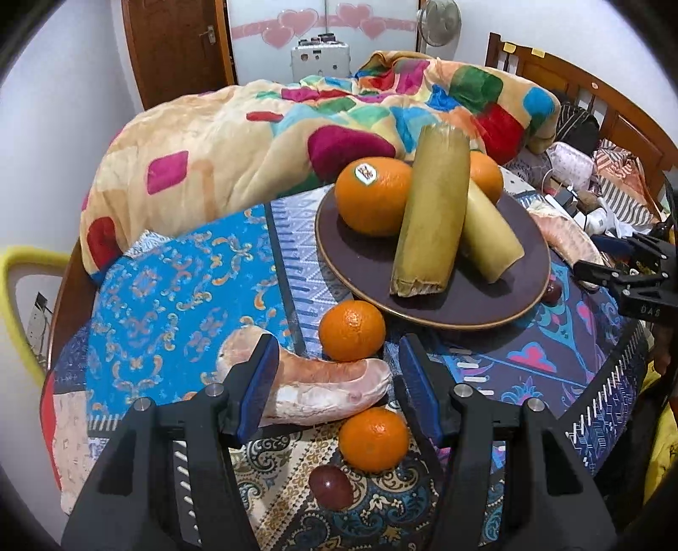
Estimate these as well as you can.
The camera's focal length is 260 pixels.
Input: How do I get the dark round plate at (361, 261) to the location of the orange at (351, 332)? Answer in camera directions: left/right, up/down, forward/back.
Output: 9 mm to the left, 38 mm down, 52 mm back.
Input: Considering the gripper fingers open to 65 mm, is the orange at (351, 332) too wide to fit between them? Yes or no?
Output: No.
